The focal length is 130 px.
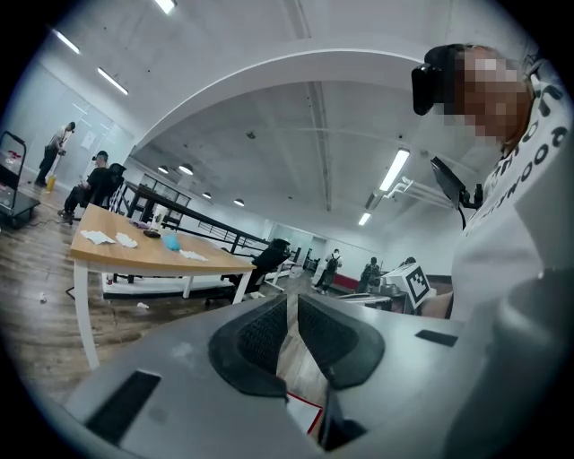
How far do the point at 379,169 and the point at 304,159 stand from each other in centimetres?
193.4

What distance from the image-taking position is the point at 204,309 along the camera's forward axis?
1.28 metres

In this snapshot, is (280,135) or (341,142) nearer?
(341,142)

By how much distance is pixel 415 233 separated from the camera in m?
3.06

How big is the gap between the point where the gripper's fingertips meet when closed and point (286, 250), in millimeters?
1464

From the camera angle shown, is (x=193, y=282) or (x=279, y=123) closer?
(x=193, y=282)

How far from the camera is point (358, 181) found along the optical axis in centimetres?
350.5

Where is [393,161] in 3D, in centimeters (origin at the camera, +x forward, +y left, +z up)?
(178.7, -171.1, 110.9)

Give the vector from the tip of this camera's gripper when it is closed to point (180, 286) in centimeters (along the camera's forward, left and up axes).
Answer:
(123.4, 135.2, -66.1)

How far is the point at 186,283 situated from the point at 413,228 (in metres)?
5.36

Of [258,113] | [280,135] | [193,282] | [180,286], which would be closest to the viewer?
[180,286]

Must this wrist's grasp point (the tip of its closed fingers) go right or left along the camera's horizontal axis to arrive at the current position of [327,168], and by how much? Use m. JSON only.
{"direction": "right", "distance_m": 1.016}

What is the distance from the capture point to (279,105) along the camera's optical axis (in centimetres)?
211.6

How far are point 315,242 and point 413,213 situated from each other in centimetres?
372.4

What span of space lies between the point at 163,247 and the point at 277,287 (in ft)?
9.51

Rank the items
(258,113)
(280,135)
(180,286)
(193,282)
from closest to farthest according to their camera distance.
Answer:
(180,286) → (193,282) → (258,113) → (280,135)

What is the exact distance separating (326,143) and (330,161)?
619 millimetres

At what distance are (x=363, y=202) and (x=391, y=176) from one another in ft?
7.71

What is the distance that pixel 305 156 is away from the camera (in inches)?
130.57

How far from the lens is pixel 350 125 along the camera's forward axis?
2048 mm

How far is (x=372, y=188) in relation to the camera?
137.14 inches

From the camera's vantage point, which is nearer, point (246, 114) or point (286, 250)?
point (286, 250)

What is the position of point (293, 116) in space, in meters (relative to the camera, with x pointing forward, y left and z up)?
(2.310, -0.087, 2.285)

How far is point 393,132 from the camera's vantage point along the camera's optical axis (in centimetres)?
172.5

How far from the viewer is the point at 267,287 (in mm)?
3047

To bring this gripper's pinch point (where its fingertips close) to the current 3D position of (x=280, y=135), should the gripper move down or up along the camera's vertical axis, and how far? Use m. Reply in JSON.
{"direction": "up", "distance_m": 2.292}

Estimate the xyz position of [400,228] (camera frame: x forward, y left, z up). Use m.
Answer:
(4.157, -4.045, 0.026)
